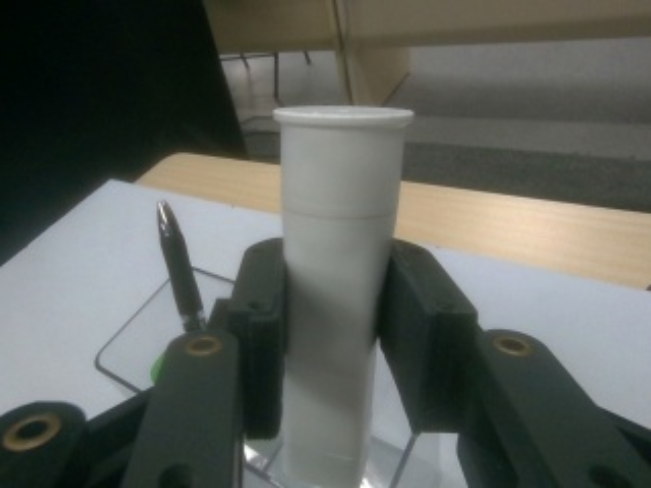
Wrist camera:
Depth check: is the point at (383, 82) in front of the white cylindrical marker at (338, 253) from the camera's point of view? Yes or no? No.
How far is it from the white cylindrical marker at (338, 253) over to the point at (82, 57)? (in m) 0.999m.
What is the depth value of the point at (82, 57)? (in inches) 34.0in.
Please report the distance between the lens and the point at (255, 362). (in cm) 7.2cm.
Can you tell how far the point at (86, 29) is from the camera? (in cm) 86.1cm.
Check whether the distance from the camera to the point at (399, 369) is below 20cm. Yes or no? Yes.
